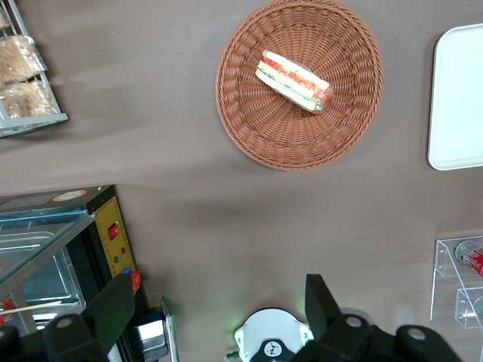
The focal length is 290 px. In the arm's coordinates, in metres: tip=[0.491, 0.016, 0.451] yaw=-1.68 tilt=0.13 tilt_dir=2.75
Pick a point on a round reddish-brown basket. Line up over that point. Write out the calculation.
Round reddish-brown basket: at (249, 128)
Going straight down, the gripper lands at: (243, 150)
Error right in the picture ~ 0.011 m
Error up in the picture ~ 0.036 m
Picture right, in the arm's axes = (cos(yaw), sin(yaw)) = (cos(-1.68), sin(-1.68)) = (-0.109, -0.994)
Picture up, in the arm's axes = (-sin(yaw), cos(yaw)) = (0.994, -0.109)
Move = error right * picture right + error up * picture up = 0.011 * (-0.109, -0.994) + 0.036 * (0.994, -0.109) = (0.035, -0.015) m
Goal = tip + move = (0.491, 0.016) + (0.035, -0.015) = (0.526, 0.001) m
Length of the move = sqrt(0.035**2 + (-0.015)**2) = 0.038 m
Lined up already (within 0.02 m)? 0.038 >= 0.02, so no
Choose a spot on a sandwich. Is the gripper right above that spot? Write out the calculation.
Sandwich: at (294, 81)
Going straight down, the gripper lands at: (243, 150)
Error right in the picture ~ 0.085 m
Error up in the picture ~ 0.119 m
Picture right, in the arm's axes = (cos(yaw), sin(yaw)) = (cos(-1.68), sin(-1.68)) = (-0.109, -0.994)
Picture up, in the arm's axes = (-sin(yaw), cos(yaw)) = (0.994, -0.109)
Move = error right * picture right + error up * picture up = 0.085 * (-0.109, -0.994) + 0.119 * (0.994, -0.109) = (0.109, -0.097) m
Goal = tip + move = (0.491, 0.016) + (0.109, -0.097) = (0.600, -0.081) m
Length of the move = sqrt(0.109**2 + (-0.097)**2) = 0.146 m
Lined up (within 0.02 m)? 0.146 >= 0.02, so no
